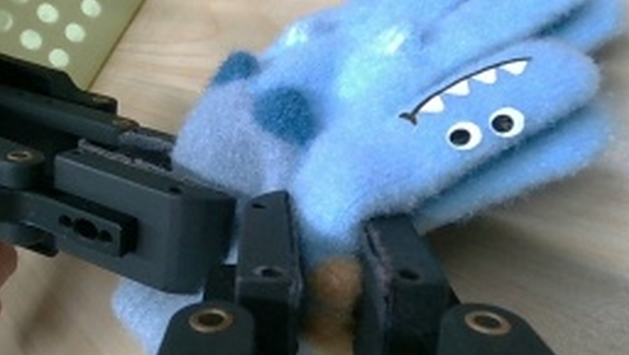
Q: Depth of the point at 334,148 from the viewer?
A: 9.5 cm
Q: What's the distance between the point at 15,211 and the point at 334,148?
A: 7.3 cm
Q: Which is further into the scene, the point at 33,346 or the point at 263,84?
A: The point at 33,346
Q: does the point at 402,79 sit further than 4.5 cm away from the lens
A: Yes
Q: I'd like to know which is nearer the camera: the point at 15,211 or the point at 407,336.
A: The point at 407,336
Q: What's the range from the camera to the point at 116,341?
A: 17.9 cm
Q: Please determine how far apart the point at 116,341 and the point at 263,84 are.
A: 11.5 cm
